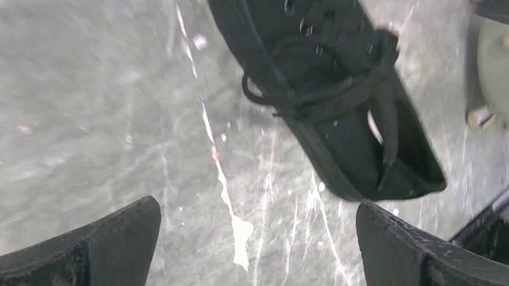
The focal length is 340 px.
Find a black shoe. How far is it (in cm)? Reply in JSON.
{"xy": [314, 56], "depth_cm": 21.6}
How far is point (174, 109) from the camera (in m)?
0.201
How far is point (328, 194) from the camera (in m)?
0.280
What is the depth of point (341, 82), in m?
0.218
